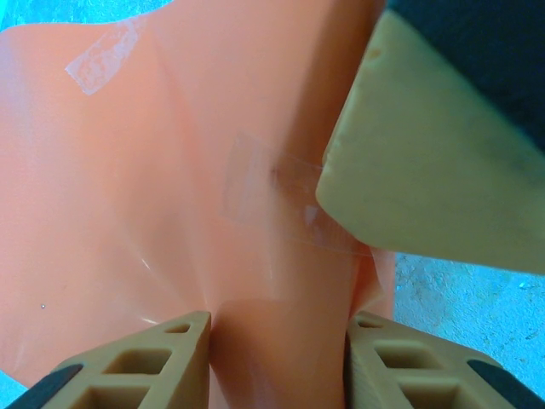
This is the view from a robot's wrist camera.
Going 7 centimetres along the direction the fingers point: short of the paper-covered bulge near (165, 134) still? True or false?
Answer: false
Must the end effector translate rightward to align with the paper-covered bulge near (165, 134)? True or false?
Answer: false
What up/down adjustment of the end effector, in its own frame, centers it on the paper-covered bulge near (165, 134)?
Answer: up: 4.4 centimetres
